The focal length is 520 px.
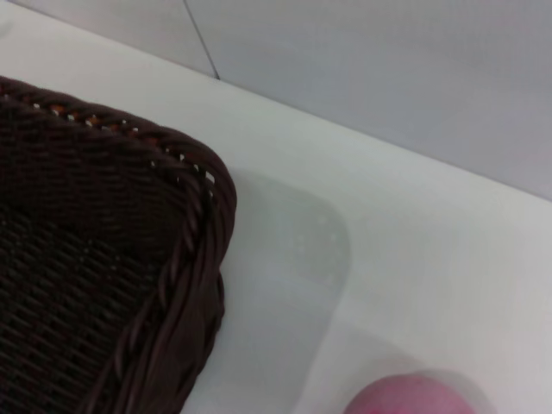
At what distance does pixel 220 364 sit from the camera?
32.8cm

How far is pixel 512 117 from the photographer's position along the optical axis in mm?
273

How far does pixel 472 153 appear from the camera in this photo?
324mm

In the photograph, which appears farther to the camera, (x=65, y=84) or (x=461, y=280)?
(x=65, y=84)

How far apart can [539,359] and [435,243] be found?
0.288ft

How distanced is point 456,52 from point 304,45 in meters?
0.094

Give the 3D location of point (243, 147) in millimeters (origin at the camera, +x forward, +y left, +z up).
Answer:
(399, 29, 46)

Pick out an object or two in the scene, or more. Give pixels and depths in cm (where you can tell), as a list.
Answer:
- peach (415, 395)
- basket (103, 259): 36.7 cm

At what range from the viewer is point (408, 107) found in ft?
1.027

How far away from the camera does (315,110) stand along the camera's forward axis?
0.381 meters

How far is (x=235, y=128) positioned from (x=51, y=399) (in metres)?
0.225

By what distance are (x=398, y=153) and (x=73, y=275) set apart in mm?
242

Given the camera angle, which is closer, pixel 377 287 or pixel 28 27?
pixel 377 287

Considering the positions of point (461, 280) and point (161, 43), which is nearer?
point (461, 280)

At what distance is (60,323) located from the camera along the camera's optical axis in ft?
1.147

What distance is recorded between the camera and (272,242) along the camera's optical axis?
0.359 metres

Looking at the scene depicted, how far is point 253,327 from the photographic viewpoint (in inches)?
13.18

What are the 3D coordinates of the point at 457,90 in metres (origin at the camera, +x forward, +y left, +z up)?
(0.275, -0.092, 0.061)
